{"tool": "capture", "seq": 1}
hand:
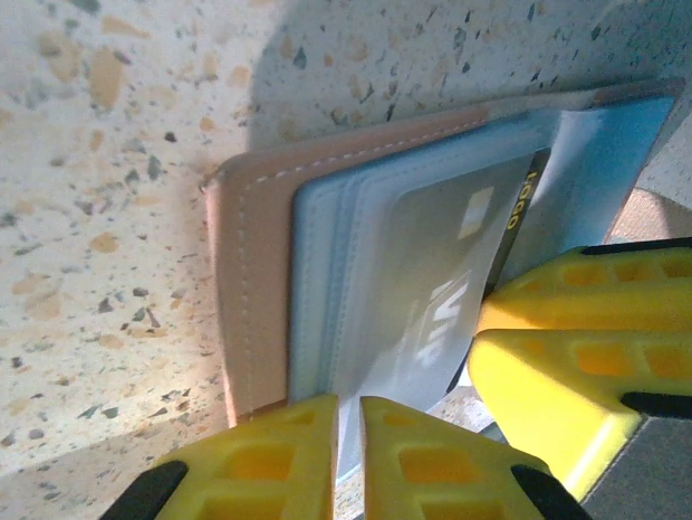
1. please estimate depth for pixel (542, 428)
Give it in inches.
3.8 in
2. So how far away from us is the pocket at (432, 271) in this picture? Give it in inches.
3.6 in
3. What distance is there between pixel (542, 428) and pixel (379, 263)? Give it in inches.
2.2 in
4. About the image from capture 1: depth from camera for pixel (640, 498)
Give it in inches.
3.5 in
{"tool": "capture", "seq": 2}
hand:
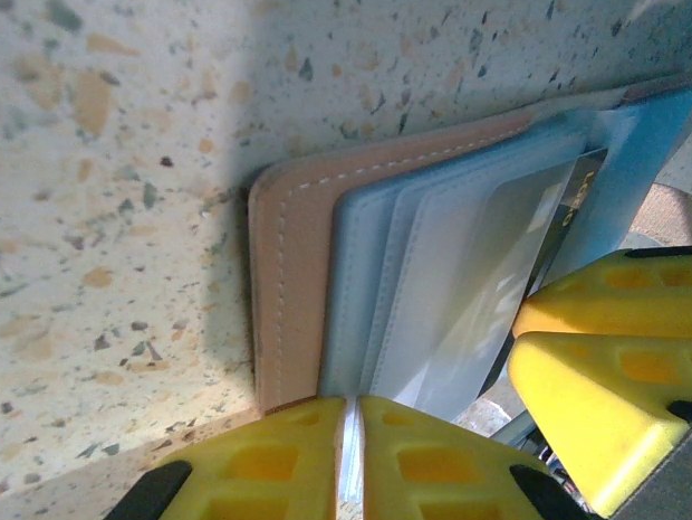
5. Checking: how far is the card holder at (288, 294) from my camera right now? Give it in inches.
2.7 in
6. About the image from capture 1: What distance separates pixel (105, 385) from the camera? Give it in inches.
2.6 in
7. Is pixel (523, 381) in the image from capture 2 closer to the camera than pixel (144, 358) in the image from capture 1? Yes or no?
No
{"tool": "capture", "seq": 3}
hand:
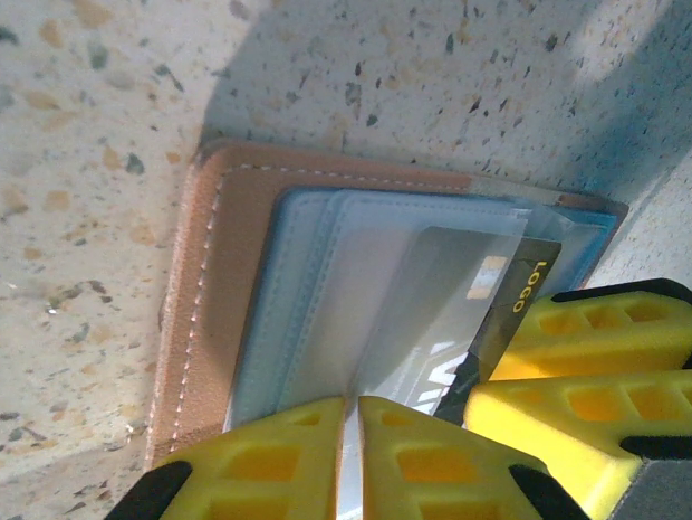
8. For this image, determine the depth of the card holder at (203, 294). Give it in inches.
2.5 in
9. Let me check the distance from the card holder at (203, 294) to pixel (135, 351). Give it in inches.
0.6 in
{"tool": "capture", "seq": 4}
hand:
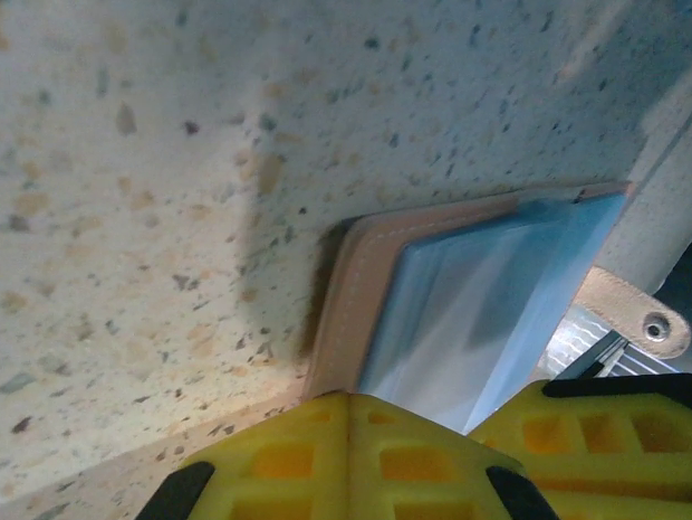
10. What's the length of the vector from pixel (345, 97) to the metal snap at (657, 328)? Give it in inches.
7.4 in
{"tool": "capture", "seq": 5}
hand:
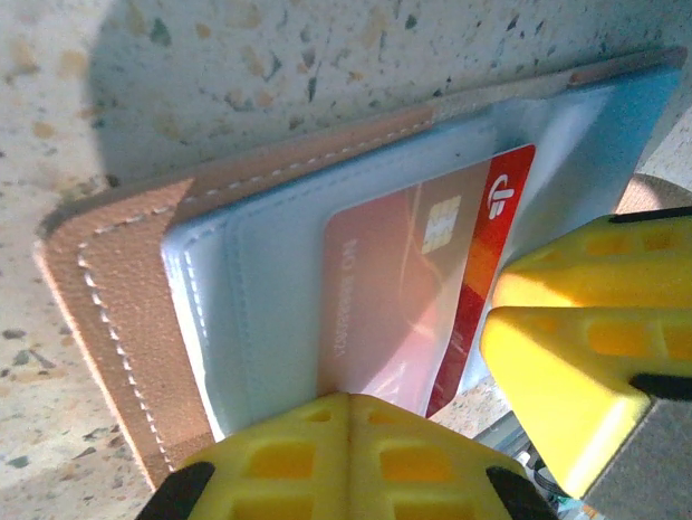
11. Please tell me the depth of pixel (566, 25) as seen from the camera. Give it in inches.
3.5 in
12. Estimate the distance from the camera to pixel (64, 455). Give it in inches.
2.6 in
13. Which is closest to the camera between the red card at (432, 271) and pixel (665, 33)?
The red card at (432, 271)
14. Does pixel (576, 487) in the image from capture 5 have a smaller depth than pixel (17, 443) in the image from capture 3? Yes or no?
No
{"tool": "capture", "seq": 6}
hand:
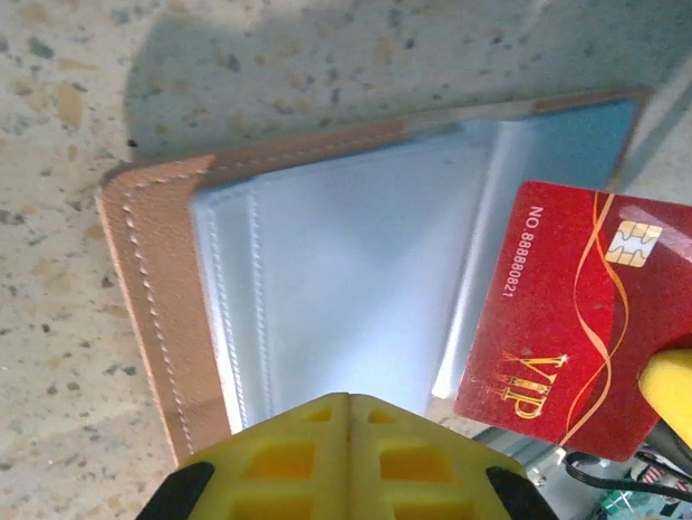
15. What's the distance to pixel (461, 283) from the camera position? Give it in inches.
4.7 in
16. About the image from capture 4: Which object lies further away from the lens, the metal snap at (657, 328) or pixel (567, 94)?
The metal snap at (657, 328)
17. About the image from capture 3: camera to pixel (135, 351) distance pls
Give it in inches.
2.6 in
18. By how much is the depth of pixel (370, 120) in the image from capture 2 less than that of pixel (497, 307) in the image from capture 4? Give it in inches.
2.4 in
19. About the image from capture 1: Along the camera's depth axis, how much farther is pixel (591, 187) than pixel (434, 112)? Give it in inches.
1.9 in
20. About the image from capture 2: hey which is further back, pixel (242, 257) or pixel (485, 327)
Pixel (485, 327)
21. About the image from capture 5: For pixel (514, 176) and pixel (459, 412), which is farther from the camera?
Pixel (459, 412)
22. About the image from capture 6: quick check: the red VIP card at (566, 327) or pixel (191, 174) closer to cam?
Pixel (191, 174)
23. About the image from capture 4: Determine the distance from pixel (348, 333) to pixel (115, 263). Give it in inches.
1.8 in
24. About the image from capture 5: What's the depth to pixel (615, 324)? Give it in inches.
3.6 in
